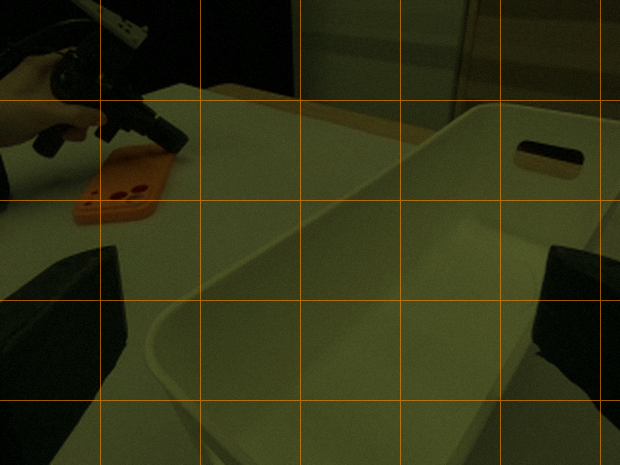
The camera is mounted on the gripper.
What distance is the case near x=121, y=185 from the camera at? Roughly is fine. 0.40 metres
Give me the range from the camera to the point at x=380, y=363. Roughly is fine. 0.23 metres
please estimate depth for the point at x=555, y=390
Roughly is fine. 0.22 metres
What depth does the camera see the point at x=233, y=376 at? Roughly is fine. 0.18 metres
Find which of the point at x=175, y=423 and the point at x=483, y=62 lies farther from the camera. the point at x=483, y=62
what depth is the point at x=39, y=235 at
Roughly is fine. 0.35 metres
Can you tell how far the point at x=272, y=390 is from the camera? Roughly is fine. 0.20 metres
